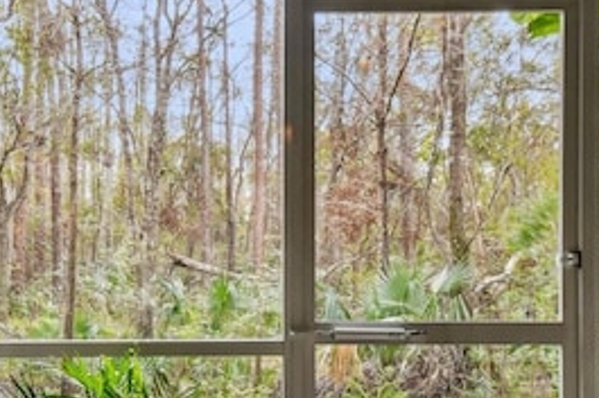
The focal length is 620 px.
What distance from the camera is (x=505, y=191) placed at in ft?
8.38

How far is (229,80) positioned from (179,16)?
335 mm

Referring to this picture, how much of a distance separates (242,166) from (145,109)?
1.56 feet

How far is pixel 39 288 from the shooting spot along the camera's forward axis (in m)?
2.47

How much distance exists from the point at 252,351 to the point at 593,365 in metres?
1.31

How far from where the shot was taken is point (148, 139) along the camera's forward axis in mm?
2598

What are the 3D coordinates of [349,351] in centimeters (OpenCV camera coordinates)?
(19, 61, 244)

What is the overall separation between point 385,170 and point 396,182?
64 millimetres

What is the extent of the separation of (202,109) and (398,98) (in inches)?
31.7

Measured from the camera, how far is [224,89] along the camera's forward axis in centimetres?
265

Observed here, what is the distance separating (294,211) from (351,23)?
0.78 meters

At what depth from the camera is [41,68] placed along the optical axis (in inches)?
101

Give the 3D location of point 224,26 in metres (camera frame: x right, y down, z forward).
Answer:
(-0.33, -0.71, 2.66)

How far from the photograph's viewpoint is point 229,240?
2576 millimetres

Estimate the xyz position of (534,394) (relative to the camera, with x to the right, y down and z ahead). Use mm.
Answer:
(916, 781, 2487)

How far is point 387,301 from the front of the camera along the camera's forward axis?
2.46 metres

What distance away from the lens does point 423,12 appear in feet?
8.43

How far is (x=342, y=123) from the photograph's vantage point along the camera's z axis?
98.7 inches
